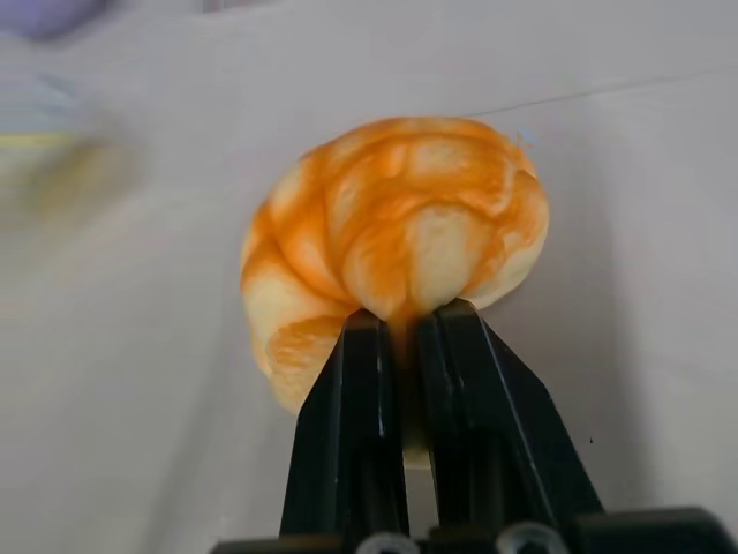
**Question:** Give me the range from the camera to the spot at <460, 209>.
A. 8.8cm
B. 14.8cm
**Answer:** A

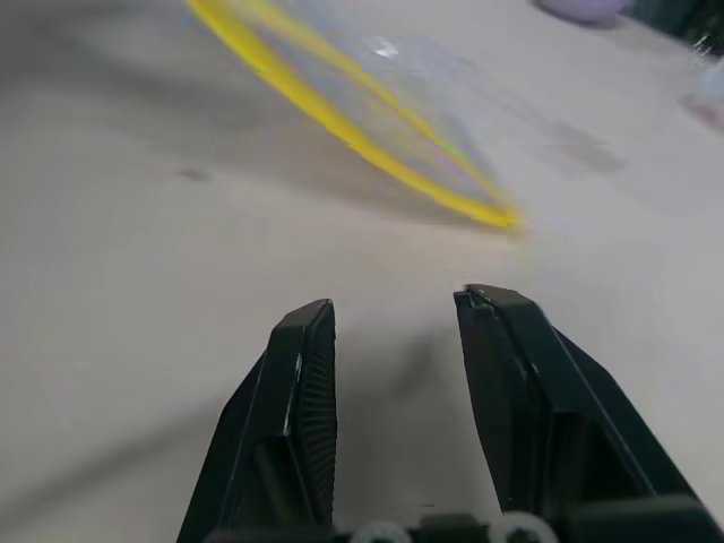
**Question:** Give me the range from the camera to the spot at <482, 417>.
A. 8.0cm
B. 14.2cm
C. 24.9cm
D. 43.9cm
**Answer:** A

